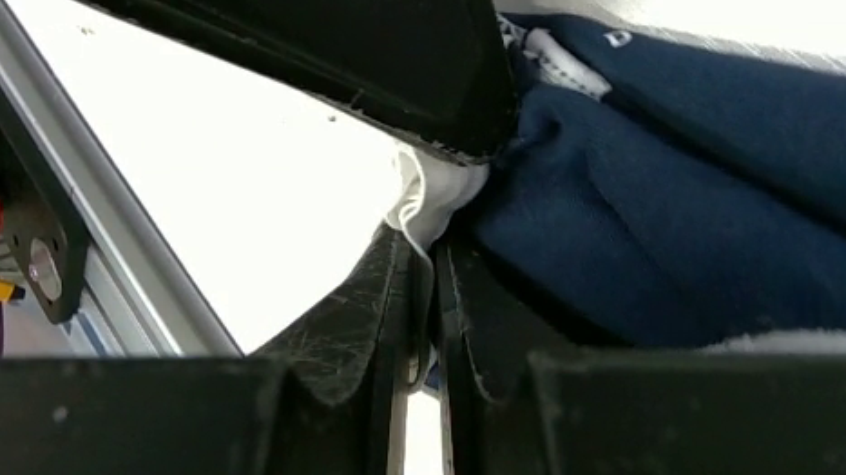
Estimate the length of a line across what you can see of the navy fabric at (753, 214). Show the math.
Real span ≈ 4.4 cm
Opposite edges: (728, 335), (784, 66)
Span in the image = √((784 - 728)² + (335 - 66)²) = 275 px
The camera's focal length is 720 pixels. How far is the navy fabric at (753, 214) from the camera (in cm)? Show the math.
Distance = focal length × real span / span in the image = 720 × 4.4 / 275 = 11.5 cm
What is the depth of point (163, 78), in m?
0.234
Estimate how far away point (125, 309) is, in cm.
30.1
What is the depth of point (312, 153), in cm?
18.6
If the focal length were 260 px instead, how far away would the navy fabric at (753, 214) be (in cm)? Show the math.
Distance = focal length × real span / span in the image = 260 × 4.4 / 275 = 4.2 cm
